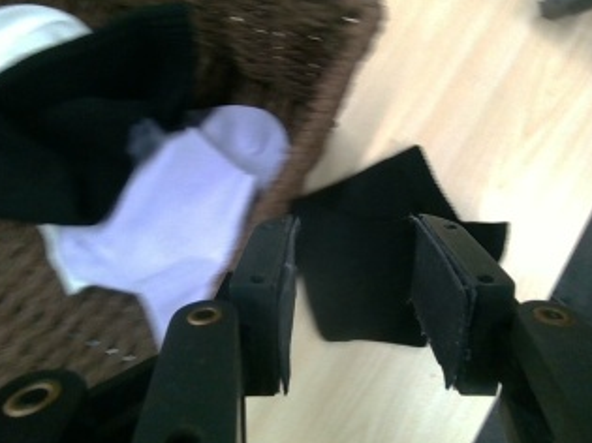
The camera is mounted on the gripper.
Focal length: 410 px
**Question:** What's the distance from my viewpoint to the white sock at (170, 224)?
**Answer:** Approx. 21.2 cm.

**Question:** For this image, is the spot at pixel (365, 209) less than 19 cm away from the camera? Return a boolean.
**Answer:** False

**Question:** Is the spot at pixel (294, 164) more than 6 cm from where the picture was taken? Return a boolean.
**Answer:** True

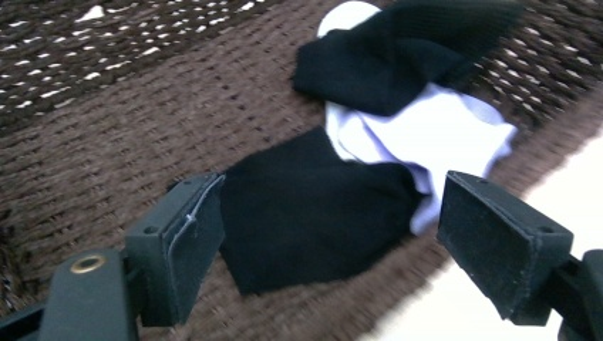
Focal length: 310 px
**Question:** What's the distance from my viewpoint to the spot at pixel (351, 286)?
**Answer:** Approx. 20.6 cm.

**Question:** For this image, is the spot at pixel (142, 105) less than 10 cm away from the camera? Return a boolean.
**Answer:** False

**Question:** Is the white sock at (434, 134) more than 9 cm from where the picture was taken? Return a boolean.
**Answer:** True

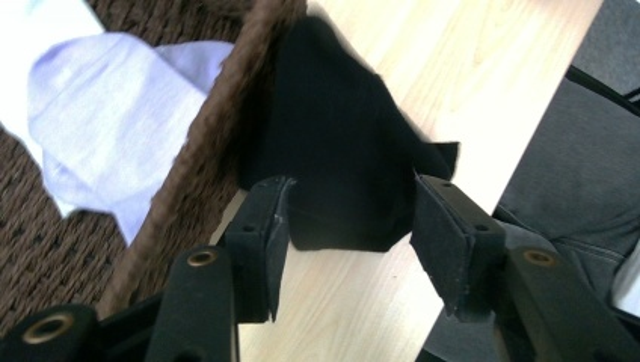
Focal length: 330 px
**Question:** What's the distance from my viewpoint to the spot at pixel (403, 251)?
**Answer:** Approx. 25.0 cm.

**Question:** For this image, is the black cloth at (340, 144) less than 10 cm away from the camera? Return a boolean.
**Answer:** False

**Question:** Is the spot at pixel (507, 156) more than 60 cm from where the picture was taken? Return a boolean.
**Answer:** False

